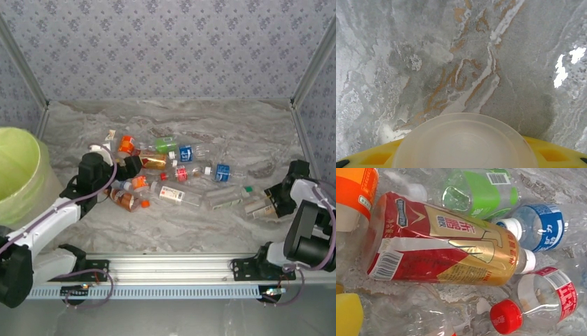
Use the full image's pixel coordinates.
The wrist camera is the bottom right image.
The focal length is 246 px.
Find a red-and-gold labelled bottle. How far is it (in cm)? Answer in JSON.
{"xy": [445, 246], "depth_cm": 20.1}
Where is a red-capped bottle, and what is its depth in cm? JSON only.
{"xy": [546, 297], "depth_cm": 26.1}
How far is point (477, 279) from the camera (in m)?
0.236
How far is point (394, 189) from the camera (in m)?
0.285
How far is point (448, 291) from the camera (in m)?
0.259
